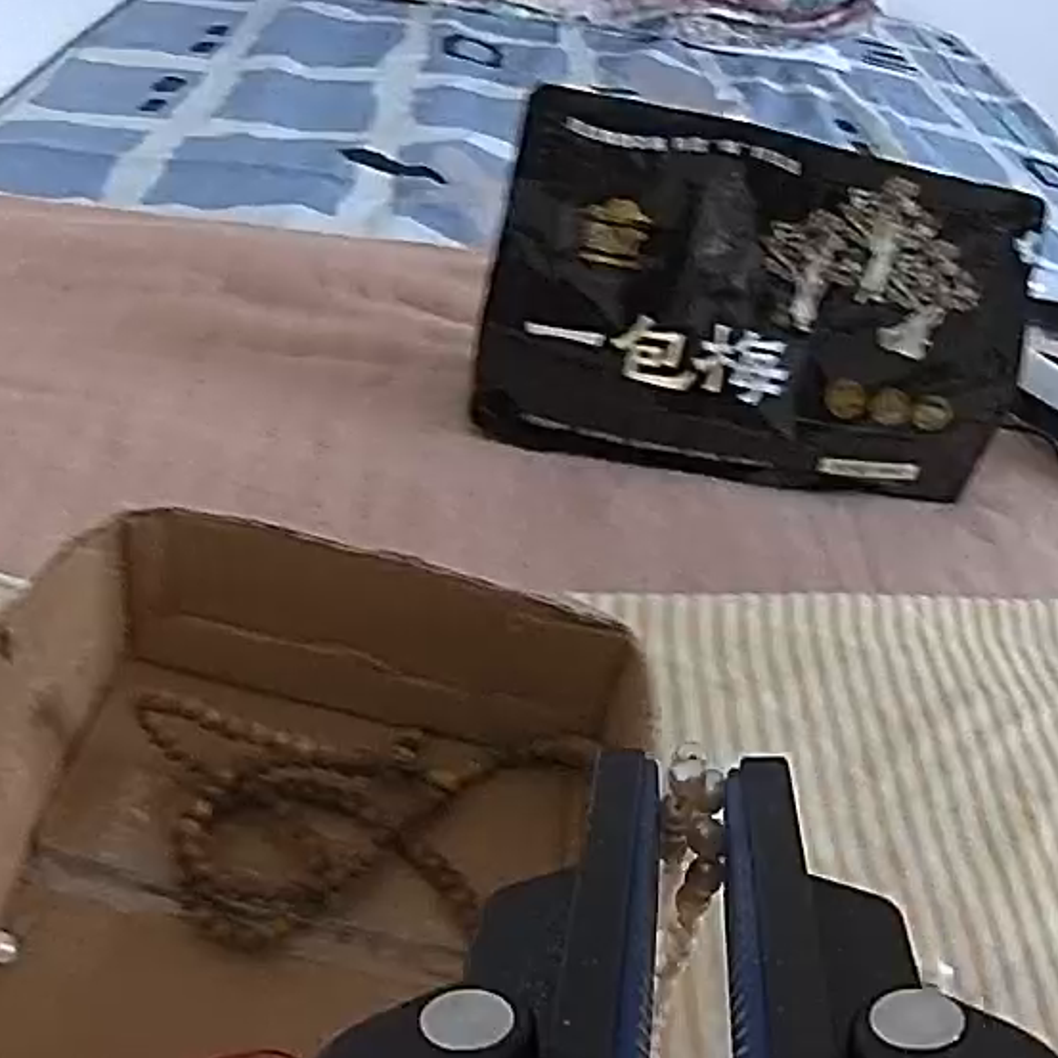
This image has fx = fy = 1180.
1. If the black snack bag at (714, 297) stays put, which way does the cardboard box at (33, 806) go to reach it, right or left?
A: left
B: right
B
2. Estimate the width of the black snack bag at (714, 297): is it above 70 millimeters?
A: Yes
B: No
A
3. In camera depth, does carrying the cardboard box at (33, 806) to the black snack bag at (714, 297) take it farther from the lens or closer to the lens?
A: farther
B: closer
A
4. Ignoring horizontal offset, is the cardboard box at (33, 806) down or up from the black snack bag at (714, 297) in the frame?
A: down
B: up
A
